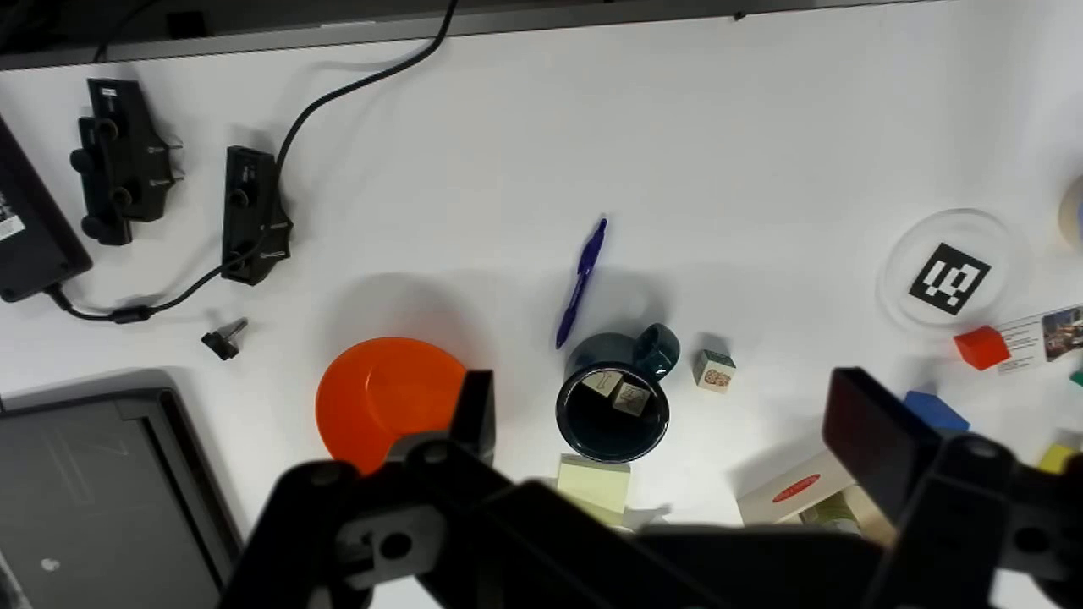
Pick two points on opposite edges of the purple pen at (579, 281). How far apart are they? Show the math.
Actual size ~ 14.4 cm
Opposite edges: (556, 347), (603, 215)
Size in the image = sqrt((603 - 556)**2 + (347 - 215)**2) = 140 px
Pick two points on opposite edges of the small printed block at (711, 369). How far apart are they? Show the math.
Actual size ~ 4.1 cm
Opposite edges: (693, 363), (732, 377)
Size in the image = sqrt((732 - 693)**2 + (377 - 363)**2) = 41 px
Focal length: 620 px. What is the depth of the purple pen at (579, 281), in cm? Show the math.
Distance from the camera = focal length * actual size / size in the image = 620 * 14.4 / 140 = 63.8 cm
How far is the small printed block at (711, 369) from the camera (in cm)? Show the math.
Distance from the camera = focal length * actual size / size in the image = 620 * 4.1 / 41 = 62.0 cm
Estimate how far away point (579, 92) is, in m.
0.565
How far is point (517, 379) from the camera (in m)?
0.664
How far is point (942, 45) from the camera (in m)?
0.526
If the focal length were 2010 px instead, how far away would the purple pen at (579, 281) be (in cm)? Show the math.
Distance from the camera = focal length * actual size / size in the image = 2010 * 14.4 / 140 = 206.7 cm
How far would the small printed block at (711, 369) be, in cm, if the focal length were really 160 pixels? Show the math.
Distance from the camera = focal length * actual size / size in the image = 160 * 4.1 / 41 = 16.0 cm
